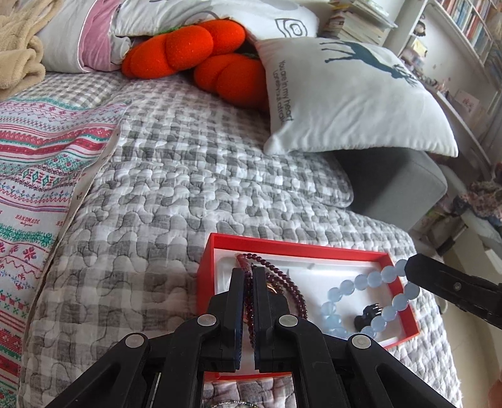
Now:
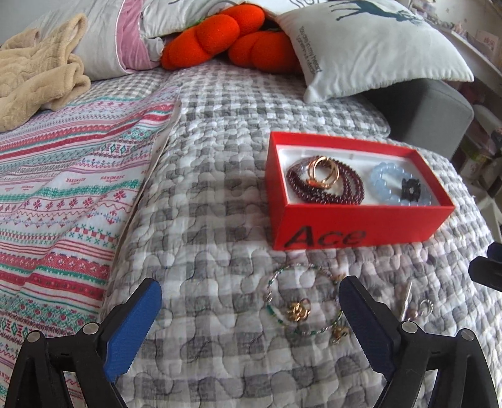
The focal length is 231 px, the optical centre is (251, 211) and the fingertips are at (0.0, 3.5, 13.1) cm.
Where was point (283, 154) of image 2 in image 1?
[221, 262]
